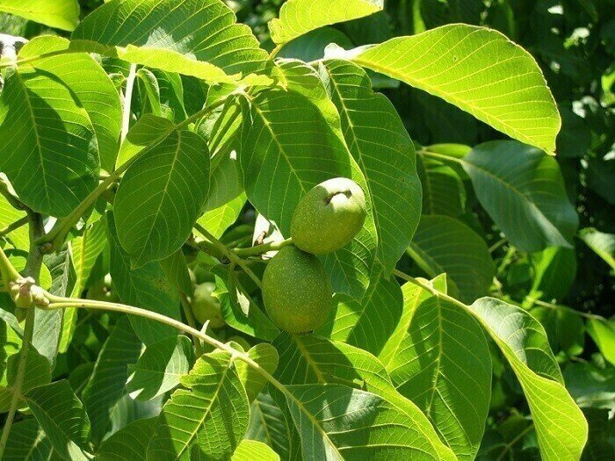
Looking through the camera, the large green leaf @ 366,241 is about 73.0 cm away.
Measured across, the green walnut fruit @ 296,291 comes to 3.6 cm.
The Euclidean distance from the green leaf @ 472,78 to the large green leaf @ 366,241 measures 10.4 cm.
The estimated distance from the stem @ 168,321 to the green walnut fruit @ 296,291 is 6.8 cm.
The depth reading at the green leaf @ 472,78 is 70.6 cm.
